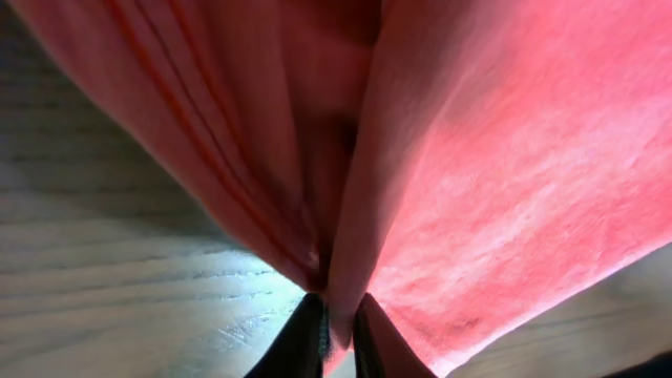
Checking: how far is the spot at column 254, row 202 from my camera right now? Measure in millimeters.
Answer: 81 mm
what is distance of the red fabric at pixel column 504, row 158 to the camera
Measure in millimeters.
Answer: 101 mm
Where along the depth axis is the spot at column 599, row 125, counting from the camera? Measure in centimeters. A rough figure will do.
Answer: 10 cm
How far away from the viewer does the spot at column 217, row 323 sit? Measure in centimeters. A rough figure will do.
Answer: 11 cm
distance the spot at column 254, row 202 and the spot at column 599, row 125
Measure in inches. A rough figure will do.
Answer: 4 in
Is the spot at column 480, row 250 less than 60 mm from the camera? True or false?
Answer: false
